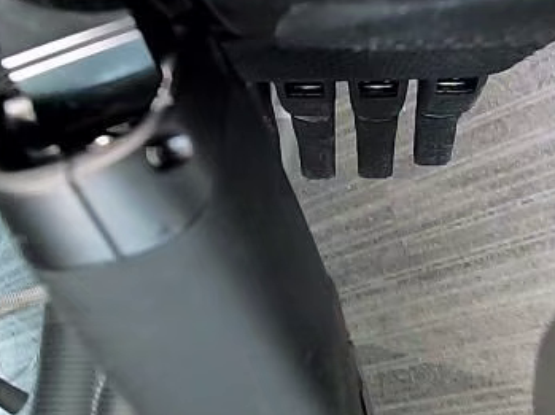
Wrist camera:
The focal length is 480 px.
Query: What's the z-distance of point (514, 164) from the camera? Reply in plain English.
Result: The camera depth at point (514, 164) is 56.3 centimetres.
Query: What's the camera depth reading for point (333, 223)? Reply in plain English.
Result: The estimated depth of point (333, 223) from the camera is 70.0 centimetres.
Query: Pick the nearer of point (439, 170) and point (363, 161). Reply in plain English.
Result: Comparing how far point (439, 170) and point (363, 161) are from the camera, the nearer is point (363, 161).
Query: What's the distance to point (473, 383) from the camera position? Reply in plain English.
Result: In camera coordinates, point (473, 383) has a depth of 59.5 centimetres.
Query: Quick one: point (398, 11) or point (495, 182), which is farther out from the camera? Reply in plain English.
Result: Seen from the camera, of point (495, 182) and point (398, 11) the further one is point (495, 182).
